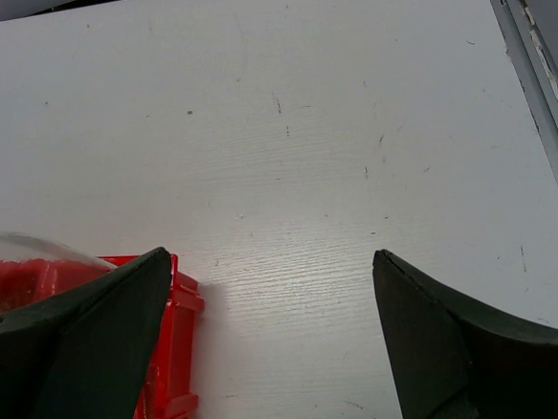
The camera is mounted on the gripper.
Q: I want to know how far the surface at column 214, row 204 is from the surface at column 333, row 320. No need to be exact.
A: Approx. 18 cm
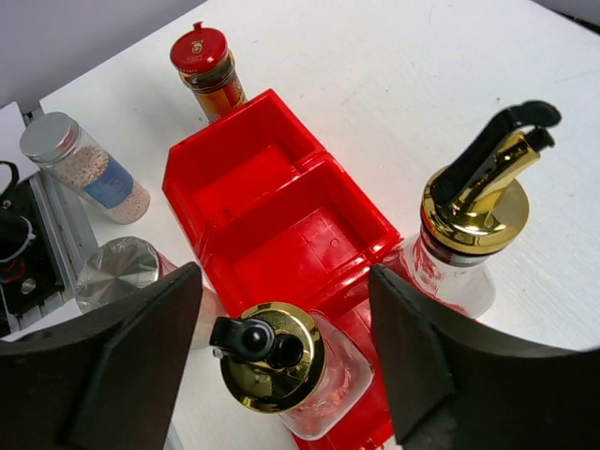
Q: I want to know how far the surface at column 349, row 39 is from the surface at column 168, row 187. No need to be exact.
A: Approx. 35 cm
